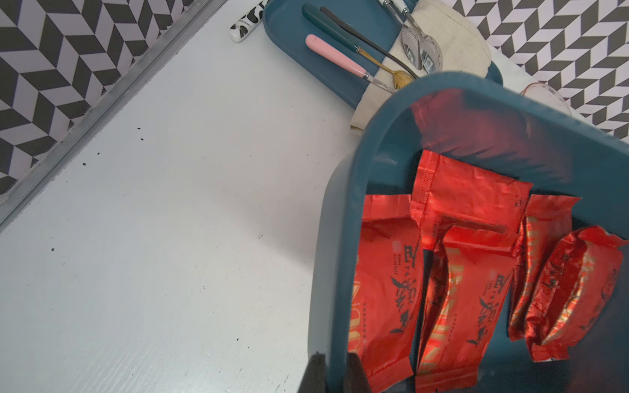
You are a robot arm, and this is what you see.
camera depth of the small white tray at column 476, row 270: No small white tray in view.
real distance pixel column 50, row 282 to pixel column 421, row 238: 324 millimeters.
